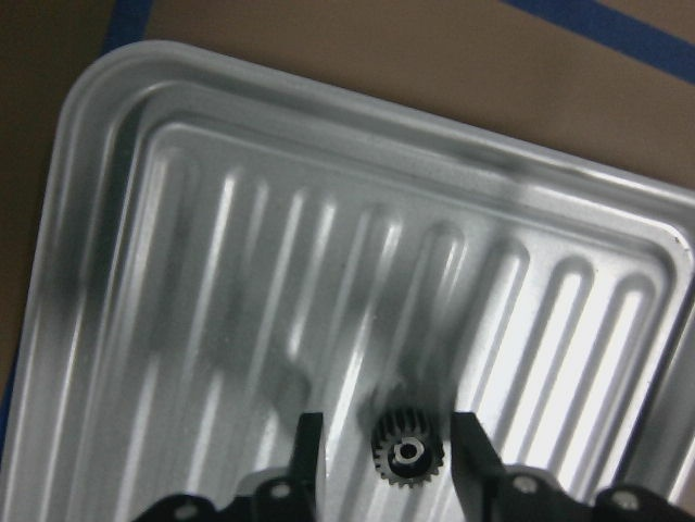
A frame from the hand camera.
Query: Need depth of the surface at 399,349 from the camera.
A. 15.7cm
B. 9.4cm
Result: A
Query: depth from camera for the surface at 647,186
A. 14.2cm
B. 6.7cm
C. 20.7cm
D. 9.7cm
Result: A
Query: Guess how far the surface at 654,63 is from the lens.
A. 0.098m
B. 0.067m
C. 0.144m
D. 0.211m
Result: C
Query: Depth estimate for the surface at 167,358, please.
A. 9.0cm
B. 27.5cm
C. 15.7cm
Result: C
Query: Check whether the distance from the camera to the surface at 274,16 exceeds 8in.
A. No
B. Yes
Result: A
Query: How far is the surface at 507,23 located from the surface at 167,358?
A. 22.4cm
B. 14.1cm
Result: B
